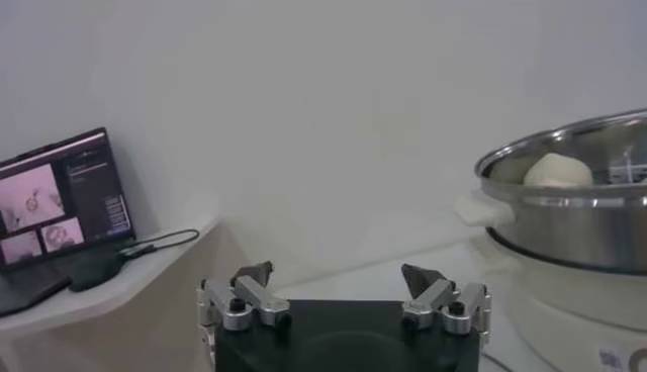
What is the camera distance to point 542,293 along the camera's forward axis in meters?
0.340

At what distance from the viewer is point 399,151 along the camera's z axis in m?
0.675

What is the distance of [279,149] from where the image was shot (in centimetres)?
70.2

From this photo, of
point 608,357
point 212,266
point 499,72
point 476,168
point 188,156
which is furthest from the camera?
point 212,266

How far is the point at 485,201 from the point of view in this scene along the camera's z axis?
362mm

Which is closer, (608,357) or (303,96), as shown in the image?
(608,357)

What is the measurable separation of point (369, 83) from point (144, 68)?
0.474m

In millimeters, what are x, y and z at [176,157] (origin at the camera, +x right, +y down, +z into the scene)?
(-328, -66, 731)

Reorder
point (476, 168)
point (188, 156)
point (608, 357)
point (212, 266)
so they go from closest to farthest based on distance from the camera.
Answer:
point (608, 357)
point (476, 168)
point (188, 156)
point (212, 266)

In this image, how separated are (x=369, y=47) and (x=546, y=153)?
1.188 ft

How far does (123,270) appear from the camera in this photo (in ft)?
1.763

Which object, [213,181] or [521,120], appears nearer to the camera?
[521,120]

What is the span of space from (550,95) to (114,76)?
0.882 m

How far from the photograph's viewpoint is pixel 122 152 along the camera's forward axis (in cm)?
74.1

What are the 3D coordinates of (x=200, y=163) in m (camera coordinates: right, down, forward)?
(-0.273, -0.053, 0.728)

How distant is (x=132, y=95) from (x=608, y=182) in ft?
2.803

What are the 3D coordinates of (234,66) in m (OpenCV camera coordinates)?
(-0.186, -0.246, 0.676)

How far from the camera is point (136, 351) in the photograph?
848 millimetres

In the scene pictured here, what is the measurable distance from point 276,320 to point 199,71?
658 millimetres

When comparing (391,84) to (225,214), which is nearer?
(391,84)

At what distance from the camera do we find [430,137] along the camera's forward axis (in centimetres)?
66.2

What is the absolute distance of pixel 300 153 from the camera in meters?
0.698

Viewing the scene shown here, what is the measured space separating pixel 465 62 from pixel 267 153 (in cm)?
42.9
